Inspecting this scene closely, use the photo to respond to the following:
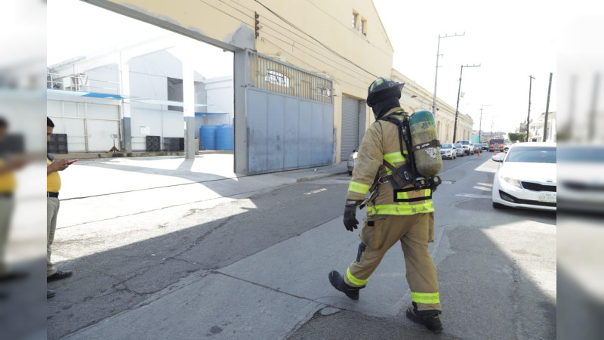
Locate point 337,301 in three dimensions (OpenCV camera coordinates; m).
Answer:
(0.34, 1.25, 3.21)

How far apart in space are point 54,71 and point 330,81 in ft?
69.0

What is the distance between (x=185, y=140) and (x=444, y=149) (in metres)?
20.0

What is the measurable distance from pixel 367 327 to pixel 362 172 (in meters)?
1.27

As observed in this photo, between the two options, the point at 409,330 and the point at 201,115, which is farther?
the point at 201,115

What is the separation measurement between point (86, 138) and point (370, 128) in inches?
841

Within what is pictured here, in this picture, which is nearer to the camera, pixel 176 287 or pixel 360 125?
pixel 176 287

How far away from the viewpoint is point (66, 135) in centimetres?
1855

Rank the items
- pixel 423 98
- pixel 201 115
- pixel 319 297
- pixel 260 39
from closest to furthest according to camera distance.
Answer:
1. pixel 319 297
2. pixel 260 39
3. pixel 201 115
4. pixel 423 98

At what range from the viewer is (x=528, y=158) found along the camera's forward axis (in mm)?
7551

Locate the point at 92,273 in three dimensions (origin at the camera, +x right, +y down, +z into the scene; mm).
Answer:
(-2393, 1186, 3830)

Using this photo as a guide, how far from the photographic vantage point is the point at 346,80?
789 inches

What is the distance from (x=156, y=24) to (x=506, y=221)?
32.5 ft

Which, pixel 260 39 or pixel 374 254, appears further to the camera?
pixel 260 39

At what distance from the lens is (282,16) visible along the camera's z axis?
1419 centimetres

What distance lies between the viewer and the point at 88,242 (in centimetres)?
495

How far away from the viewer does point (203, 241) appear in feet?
16.6

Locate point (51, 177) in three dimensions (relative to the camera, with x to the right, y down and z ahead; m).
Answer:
(-2.55, 0.08, 3.42)

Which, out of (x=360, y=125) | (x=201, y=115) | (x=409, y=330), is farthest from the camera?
(x=201, y=115)

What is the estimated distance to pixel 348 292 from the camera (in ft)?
10.3

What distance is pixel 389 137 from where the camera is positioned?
281 centimetres

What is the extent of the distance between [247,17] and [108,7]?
200 inches

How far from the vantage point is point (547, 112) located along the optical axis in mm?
25922
